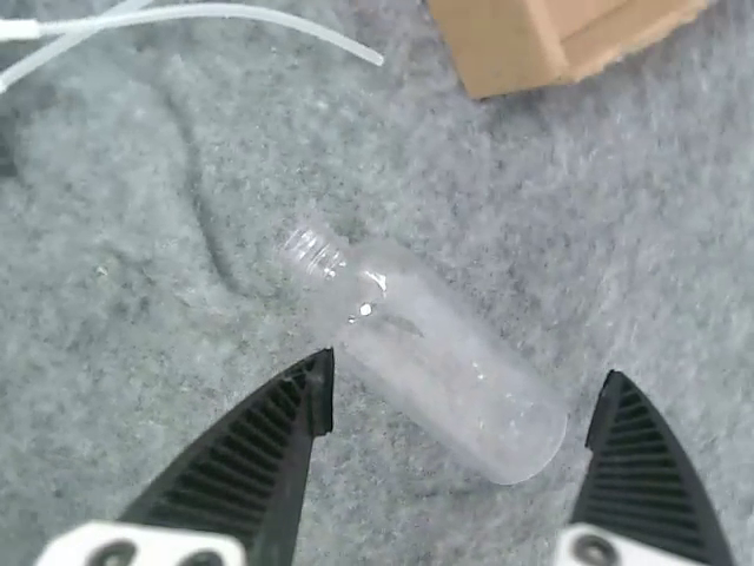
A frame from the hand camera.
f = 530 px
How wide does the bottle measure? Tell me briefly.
Just about 1.9 in.
